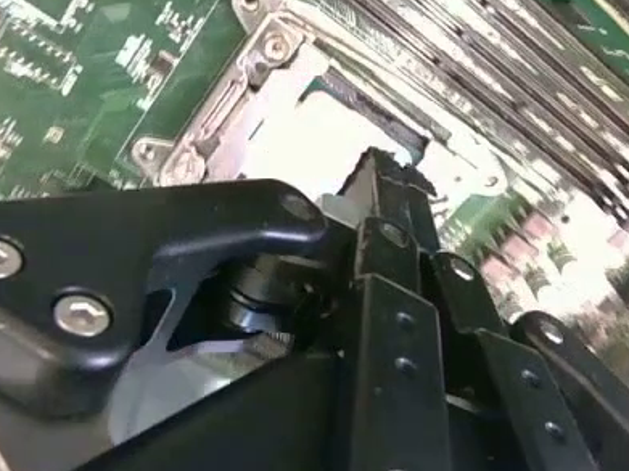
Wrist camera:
(1) What's the depth to pixel (21, 87)? Tell me briefly.
Solution: It's about 7.4 in away.
(2) Along the viewing direction, how far away is pixel (354, 375)? Tell me briefly.
Solution: Pixel (354, 375) sits about 3.1 in away.
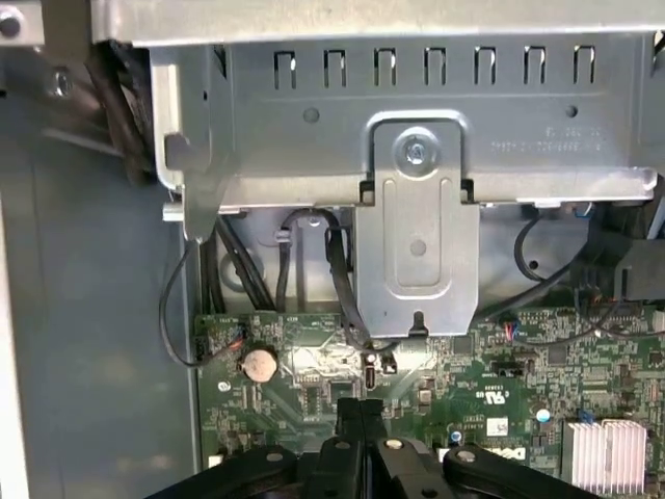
(3) What's the depth to pixel (515, 238)? Tell me briefly.
Solution: It's about 10.1 in away.
(4) Along the viewing direction, how far away is pixel (329, 238)? Tell me briefly.
Solution: Pixel (329, 238) sits about 7.2 in away.
